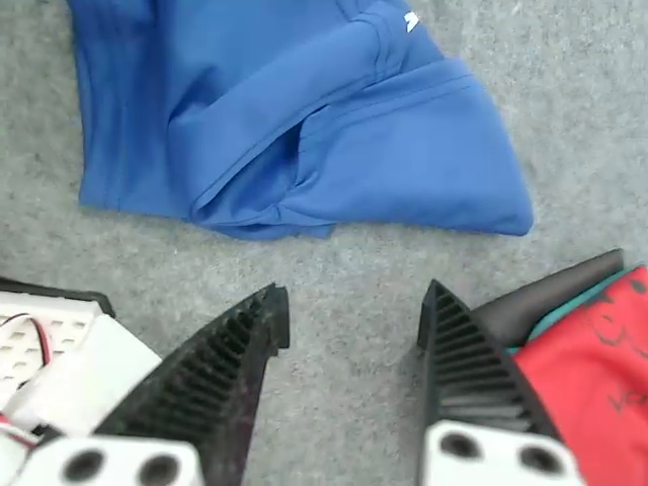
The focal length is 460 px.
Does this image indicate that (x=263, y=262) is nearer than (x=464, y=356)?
No

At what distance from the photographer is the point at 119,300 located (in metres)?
0.23

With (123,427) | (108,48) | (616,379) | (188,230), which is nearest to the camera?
(123,427)

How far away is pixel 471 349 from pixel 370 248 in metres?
0.16

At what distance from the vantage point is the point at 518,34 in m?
0.26

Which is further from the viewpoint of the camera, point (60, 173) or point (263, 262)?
point (263, 262)

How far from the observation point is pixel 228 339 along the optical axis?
0.362ft

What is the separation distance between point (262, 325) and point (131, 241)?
140 mm

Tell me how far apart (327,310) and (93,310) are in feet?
0.40

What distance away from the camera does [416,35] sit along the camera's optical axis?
0.24 metres

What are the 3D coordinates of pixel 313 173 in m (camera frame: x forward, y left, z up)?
(0.235, 0.003, 0.033)

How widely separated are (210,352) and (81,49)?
0.539 feet

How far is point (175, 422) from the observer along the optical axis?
0.09m

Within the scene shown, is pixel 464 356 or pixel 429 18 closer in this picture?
pixel 464 356

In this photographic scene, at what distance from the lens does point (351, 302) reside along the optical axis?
26.9 centimetres

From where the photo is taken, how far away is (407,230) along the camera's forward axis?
26.6 cm

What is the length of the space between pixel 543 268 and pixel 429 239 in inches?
3.37

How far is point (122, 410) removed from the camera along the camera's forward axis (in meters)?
0.09

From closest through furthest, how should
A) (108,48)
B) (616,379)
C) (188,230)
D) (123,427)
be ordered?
1. (123,427)
2. (108,48)
3. (188,230)
4. (616,379)

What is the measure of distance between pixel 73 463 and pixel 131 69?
177 millimetres

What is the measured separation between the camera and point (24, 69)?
20.0 cm

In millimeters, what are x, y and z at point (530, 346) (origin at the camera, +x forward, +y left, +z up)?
(258, -118, -61)

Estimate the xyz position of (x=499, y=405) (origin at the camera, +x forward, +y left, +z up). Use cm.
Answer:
(8.7, -3.4, -3.2)
